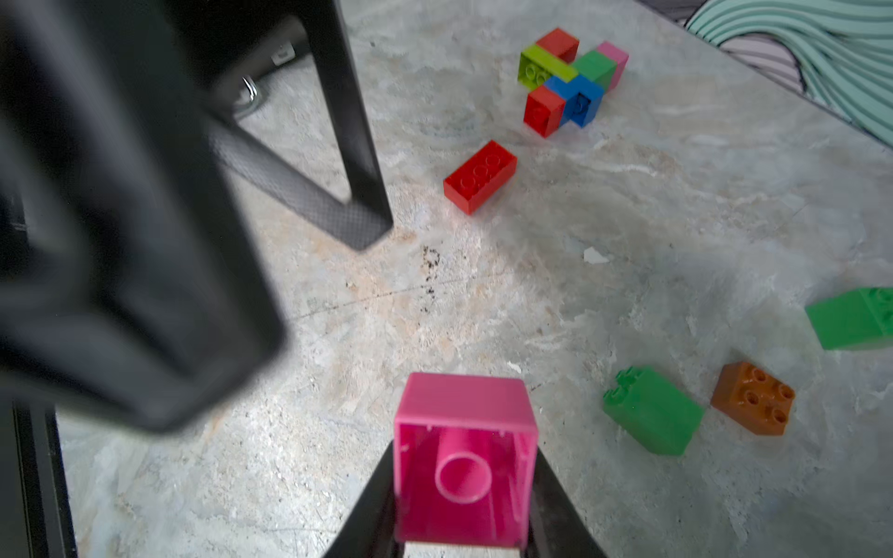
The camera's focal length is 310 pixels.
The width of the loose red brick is 3.8 cm.
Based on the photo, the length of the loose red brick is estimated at 7.2 cm.
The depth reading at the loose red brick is 28.6 cm.
